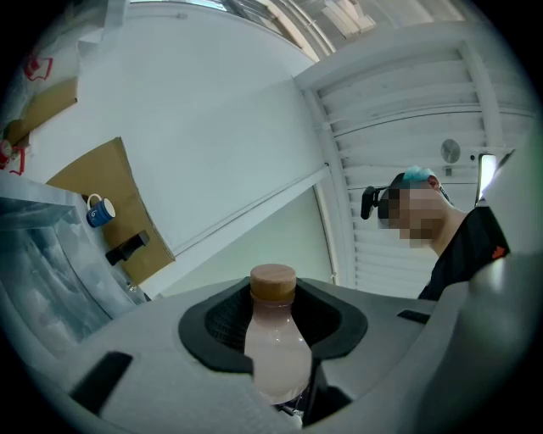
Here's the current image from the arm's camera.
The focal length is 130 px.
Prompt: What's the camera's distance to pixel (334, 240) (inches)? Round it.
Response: About 72 inches from the camera.

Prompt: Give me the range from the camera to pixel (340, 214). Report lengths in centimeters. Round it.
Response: Depth: 163 centimeters.

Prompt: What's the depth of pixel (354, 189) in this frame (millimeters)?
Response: 1579 millimeters, roughly.

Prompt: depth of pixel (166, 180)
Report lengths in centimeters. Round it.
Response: 47 centimeters.

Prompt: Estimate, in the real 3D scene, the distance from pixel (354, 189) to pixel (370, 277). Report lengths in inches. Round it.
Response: They're about 68 inches apart.

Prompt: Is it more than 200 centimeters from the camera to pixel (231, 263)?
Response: no

